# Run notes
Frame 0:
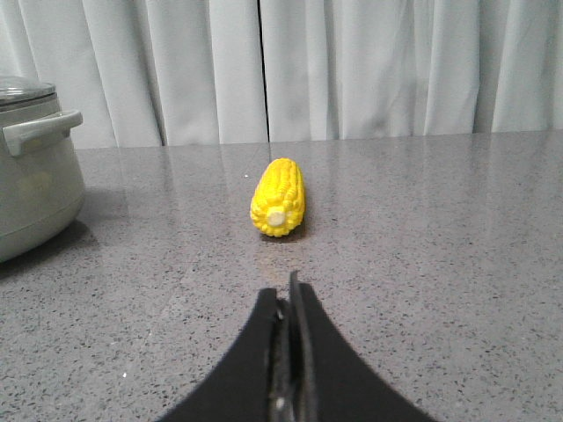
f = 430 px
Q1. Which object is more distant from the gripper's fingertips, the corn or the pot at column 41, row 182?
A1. the pot

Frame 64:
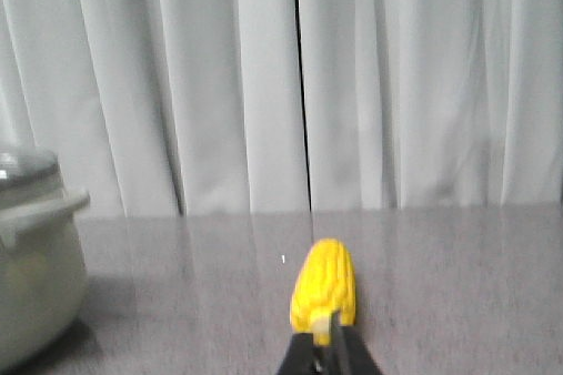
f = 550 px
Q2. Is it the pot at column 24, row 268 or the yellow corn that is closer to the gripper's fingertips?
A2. the yellow corn

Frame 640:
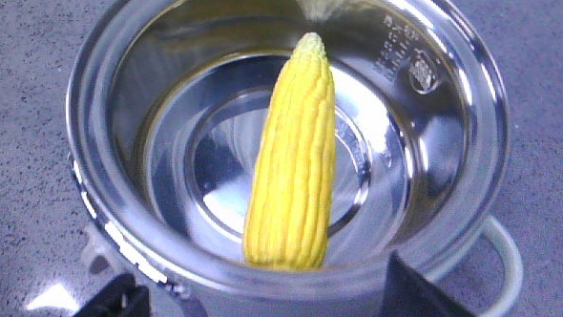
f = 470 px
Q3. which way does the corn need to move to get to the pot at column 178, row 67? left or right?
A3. left

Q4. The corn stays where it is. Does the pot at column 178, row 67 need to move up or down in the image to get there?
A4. down

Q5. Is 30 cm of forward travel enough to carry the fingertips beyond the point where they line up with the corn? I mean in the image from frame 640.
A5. yep

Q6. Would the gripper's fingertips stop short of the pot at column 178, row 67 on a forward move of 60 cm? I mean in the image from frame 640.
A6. nope

